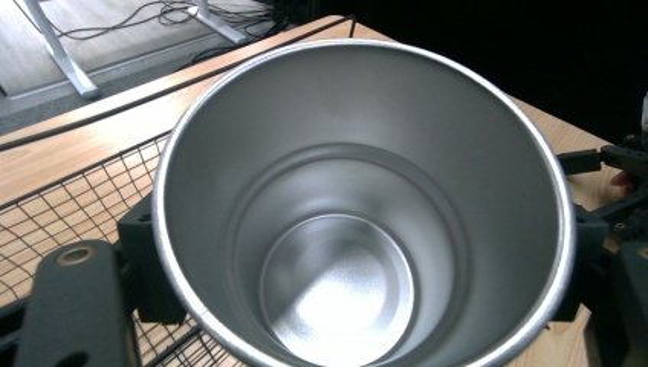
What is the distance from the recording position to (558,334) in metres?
0.253

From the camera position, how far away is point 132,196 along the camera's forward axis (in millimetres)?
312

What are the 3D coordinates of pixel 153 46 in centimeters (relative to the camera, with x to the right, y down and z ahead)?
(-88.6, -71.2, 171.0)

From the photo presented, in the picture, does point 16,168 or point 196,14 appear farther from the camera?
point 196,14

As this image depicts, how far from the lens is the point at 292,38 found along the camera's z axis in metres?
0.515

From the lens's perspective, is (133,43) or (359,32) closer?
(359,32)

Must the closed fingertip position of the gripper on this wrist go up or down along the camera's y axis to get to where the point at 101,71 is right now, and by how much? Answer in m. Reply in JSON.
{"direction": "up", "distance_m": 0.525}

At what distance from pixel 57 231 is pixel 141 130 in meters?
0.135

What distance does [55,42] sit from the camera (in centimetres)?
145.8

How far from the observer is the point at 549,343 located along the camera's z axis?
248 mm

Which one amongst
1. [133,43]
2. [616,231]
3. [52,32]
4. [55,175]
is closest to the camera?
[616,231]

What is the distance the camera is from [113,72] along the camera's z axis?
154.7 centimetres

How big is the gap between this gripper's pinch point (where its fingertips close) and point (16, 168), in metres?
0.377

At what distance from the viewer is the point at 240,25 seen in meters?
1.934

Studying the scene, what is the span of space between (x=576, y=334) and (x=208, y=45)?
75.15 inches

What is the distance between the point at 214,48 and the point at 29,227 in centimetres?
167.5

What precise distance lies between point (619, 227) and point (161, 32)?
6.870 ft

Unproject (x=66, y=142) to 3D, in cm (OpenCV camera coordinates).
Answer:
(-27.5, -4.4, 35.1)

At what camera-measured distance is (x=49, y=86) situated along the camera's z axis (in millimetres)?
1423

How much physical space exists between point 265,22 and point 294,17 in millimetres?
182

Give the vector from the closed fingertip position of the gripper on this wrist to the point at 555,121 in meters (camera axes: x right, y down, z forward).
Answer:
(0.298, -0.077, 0.324)

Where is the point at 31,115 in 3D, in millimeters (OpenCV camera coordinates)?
(-1184, -276, 1330)

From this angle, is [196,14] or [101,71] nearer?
[101,71]

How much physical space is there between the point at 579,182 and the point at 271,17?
2043 millimetres

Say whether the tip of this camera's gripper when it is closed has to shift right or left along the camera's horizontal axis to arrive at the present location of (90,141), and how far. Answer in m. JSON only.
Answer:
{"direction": "left", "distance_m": 0.256}

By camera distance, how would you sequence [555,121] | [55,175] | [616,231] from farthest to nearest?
1. [555,121]
2. [55,175]
3. [616,231]

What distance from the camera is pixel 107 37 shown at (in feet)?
5.684
